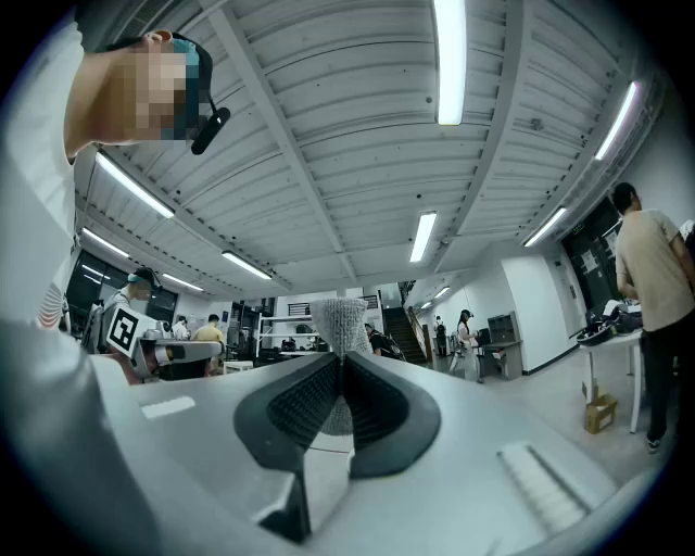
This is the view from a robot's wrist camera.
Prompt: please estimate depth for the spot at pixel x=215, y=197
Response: That's 1.77 m.

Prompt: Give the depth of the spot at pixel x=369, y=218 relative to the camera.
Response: Close to 2.44 m.

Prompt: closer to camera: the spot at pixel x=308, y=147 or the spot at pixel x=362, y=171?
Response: The spot at pixel x=308, y=147, by the look of it.

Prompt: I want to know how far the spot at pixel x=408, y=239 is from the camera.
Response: 2.97 m or so.

